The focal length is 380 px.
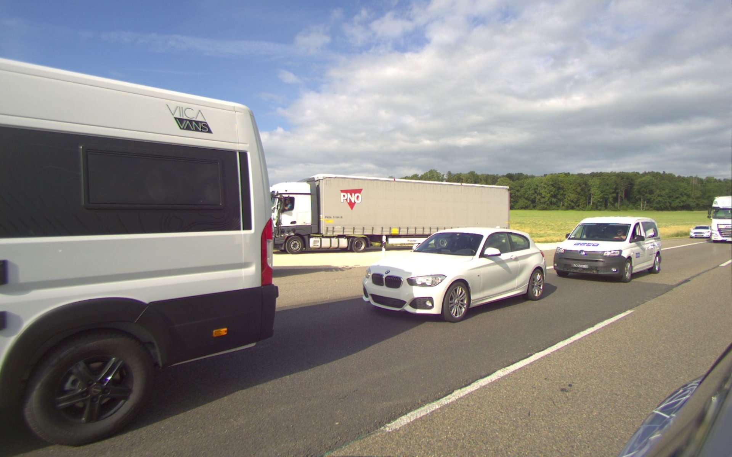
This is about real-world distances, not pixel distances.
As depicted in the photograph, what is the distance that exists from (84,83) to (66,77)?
102mm

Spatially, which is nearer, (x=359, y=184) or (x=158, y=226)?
(x=158, y=226)

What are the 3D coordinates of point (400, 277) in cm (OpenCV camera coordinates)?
(59, 78, 571)

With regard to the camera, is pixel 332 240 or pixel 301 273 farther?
pixel 332 240

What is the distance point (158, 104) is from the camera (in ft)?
9.53

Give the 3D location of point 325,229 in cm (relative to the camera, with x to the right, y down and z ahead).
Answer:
(-190, 30, 2009)

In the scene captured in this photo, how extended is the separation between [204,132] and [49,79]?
39.3 inches

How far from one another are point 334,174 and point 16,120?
59.3 feet

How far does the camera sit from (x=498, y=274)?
652cm

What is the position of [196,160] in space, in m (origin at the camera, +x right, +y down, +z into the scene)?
(-1.30, -0.48, 2.99)

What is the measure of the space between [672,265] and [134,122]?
17440 mm

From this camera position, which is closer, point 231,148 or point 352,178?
point 231,148

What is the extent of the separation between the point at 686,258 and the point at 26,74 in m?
21.8

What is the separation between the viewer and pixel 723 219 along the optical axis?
3198 centimetres

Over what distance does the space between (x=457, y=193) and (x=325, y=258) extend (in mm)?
11003

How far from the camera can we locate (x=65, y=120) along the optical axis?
8.20 feet

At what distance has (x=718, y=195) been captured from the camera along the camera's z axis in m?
34.2

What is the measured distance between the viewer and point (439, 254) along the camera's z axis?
20.9 feet

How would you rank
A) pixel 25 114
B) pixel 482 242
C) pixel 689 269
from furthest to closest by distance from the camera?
pixel 689 269 > pixel 482 242 > pixel 25 114

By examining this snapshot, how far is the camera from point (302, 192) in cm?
1960

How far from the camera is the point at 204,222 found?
3.03 meters

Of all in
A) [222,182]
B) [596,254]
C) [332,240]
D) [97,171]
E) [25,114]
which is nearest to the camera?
[25,114]

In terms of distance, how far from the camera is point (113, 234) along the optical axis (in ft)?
8.59
